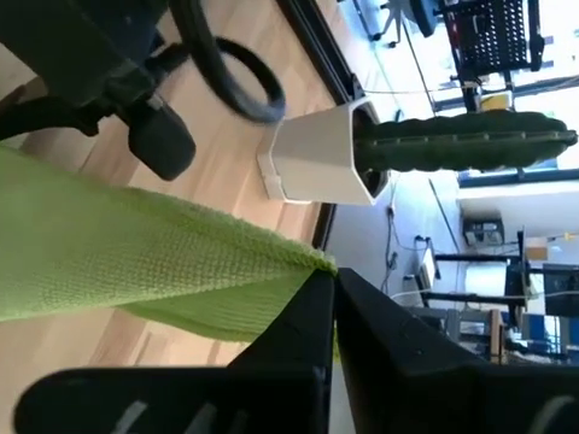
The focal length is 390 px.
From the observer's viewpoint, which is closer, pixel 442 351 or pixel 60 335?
pixel 442 351

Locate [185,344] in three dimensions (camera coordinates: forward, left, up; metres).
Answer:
(0.421, 0.112, -0.137)

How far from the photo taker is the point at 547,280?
3.400 meters

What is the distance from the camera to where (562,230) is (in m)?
4.581

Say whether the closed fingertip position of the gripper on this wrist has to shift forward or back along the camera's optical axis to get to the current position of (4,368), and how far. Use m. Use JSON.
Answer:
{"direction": "forward", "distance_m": 0.172}

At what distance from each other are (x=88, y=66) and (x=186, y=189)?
251mm

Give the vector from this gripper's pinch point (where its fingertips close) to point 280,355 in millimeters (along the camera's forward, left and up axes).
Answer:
(-48, 14, -3)

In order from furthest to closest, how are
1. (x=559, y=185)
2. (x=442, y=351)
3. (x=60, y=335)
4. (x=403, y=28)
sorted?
(x=559, y=185), (x=403, y=28), (x=60, y=335), (x=442, y=351)

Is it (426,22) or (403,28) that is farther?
(403,28)

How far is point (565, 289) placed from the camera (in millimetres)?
3260

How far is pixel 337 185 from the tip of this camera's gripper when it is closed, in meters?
0.407

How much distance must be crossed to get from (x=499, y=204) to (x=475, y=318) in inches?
86.44

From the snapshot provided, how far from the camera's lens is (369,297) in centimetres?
8.4

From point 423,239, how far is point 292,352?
4.429 m

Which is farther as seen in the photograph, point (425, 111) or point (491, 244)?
point (491, 244)

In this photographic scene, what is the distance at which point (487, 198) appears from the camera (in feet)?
16.202

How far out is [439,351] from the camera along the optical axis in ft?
0.200

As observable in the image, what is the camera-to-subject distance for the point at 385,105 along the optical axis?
305.4 cm

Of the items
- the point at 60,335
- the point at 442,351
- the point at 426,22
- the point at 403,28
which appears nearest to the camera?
the point at 442,351

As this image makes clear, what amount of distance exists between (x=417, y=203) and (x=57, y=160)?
4.103 metres

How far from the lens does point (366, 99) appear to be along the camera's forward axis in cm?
49.9

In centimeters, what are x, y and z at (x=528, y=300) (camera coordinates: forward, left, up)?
(334.2, -207.4, -72.6)

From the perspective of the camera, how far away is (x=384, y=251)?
10.853ft

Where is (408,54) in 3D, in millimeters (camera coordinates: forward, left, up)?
(3398, -1036, 1415)

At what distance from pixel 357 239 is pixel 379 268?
0.471 metres

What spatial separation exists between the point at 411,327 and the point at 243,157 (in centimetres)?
47.1

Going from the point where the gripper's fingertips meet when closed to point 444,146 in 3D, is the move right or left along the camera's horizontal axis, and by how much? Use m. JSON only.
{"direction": "right", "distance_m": 0.155}
